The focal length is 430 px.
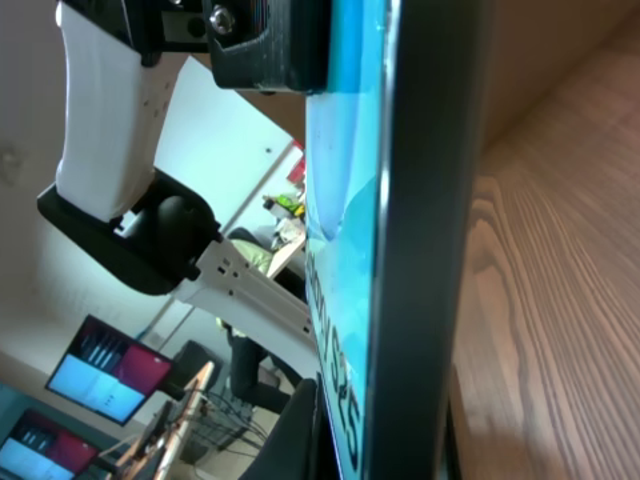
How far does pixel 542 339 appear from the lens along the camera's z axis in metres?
0.473

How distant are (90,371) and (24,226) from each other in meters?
1.908

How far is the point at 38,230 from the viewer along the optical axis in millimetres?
2994

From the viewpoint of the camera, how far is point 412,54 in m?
0.034

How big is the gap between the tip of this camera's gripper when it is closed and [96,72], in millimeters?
250

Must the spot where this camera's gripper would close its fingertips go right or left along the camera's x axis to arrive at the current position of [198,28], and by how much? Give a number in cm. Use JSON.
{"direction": "left", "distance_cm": 4.0}

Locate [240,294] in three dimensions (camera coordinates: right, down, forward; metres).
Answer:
(-0.075, 0.052, 0.417)

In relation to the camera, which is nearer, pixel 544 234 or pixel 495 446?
pixel 495 446

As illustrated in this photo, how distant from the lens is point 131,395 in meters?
1.621

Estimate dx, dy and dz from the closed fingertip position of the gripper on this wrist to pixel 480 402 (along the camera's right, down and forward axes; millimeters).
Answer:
(185, 155, 402)

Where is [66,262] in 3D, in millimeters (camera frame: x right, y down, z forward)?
(-1781, 155, 3106)

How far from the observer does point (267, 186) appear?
8.957 ft

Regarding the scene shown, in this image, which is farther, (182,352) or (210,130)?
(182,352)

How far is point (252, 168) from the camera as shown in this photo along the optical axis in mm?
2696

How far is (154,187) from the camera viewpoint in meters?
0.387

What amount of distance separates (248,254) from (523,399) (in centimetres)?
234.5

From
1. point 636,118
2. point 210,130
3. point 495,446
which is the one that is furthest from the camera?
point 210,130

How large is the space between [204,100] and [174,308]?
64.56 inches

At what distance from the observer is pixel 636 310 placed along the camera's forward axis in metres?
0.398

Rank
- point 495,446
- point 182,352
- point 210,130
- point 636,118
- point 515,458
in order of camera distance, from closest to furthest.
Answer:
point 515,458
point 495,446
point 636,118
point 210,130
point 182,352

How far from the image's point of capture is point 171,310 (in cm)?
336.7

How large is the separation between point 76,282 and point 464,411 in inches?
130.55

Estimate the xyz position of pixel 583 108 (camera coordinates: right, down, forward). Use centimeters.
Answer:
(42.4, -21.1, 67.0)

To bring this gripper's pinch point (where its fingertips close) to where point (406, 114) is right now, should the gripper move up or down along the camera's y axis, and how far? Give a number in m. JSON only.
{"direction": "up", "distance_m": 0.045}

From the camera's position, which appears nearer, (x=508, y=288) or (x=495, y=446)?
(x=495, y=446)

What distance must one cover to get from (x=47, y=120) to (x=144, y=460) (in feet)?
6.790

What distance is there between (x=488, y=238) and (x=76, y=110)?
590mm
